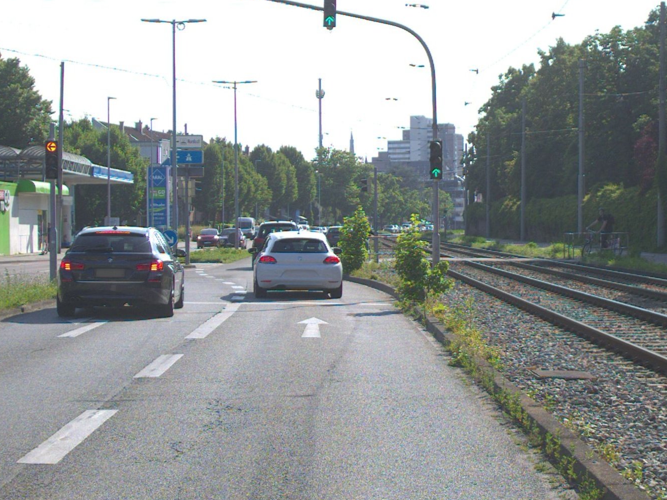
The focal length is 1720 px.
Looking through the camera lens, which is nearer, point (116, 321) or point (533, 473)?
point (533, 473)

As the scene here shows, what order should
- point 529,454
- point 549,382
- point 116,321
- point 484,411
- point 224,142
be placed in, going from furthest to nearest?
point 224,142 → point 116,321 → point 549,382 → point 484,411 → point 529,454

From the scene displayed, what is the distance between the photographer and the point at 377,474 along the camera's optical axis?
36.4ft

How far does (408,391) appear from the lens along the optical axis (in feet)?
54.8

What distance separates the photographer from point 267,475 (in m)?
10.9

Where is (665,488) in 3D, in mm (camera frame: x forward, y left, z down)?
(10018, -1935, 1379)

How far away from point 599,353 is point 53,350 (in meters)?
6.83

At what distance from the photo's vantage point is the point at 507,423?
14.1 m

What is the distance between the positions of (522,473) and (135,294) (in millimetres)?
16479

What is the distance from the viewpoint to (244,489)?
407 inches

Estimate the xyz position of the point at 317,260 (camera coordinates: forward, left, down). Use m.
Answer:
(34.44, 0.32, 0.20)

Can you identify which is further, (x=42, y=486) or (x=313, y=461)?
(x=313, y=461)

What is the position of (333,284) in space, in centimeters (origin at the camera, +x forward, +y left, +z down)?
(3441, 0, 69)

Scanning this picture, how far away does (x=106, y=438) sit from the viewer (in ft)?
42.0

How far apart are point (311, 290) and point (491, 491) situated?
944 inches

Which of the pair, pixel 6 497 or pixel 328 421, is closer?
pixel 6 497

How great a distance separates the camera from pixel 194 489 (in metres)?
10.3

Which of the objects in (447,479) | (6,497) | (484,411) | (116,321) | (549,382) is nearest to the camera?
(6,497)

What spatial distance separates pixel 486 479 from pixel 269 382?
671 cm

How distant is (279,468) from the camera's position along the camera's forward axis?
1117cm

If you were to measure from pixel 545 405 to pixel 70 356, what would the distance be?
8088mm

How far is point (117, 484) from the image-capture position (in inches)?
416

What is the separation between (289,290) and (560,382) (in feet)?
58.2
